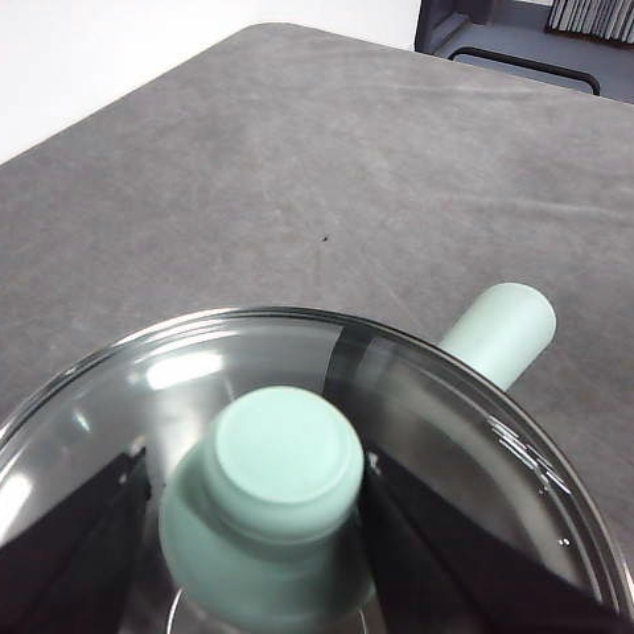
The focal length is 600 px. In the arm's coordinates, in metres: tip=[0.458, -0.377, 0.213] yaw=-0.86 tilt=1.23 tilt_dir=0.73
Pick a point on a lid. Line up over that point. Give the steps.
Lid: pixel (153, 390)
Where the gripper would land: (255, 461)
Error right in the picture ≈ -0.036 m
Error up in the picture ≈ 0.058 m
Picture right, in the arm's axes = (cos(yaw), sin(yaw)) = (cos(-0.86), sin(-0.86)) = (0.652, -0.758)
Picture up, in the arm's axes = (-sin(yaw), cos(yaw)) = (0.758, 0.652)
Move = error right × picture right + error up × picture up = -0.036 × (0.652, -0.758) + 0.058 × (0.758, 0.652) = (0.020, 0.065) m
Goal = tip + move = (0.458, -0.377) + (0.020, 0.065) = (0.478, -0.312) m
Length of the move = √(0.020² + 0.065²) = 0.068 m
Lined up before the move (within 0.02 m)? 0.068 ≥ 0.02, so no
